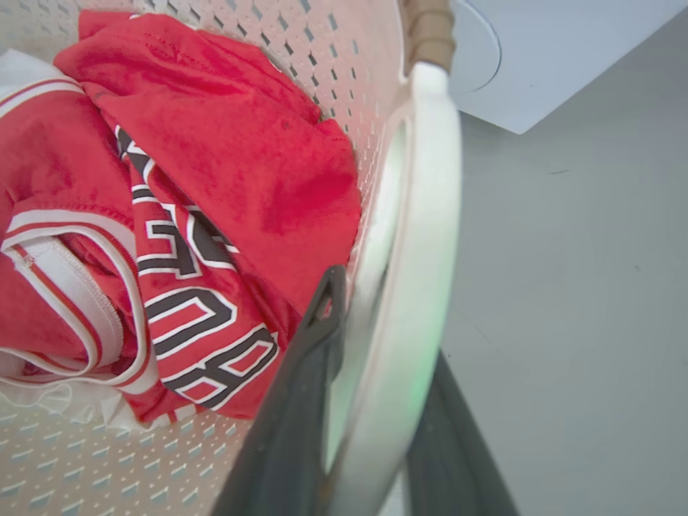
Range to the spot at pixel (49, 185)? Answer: 7.6 inches
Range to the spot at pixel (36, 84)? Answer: 7.6 inches
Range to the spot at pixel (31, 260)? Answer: 7.4 inches
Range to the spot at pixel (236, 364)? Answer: 6.7 inches
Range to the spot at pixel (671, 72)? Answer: 12.8 inches
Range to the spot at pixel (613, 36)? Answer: 7.2 inches
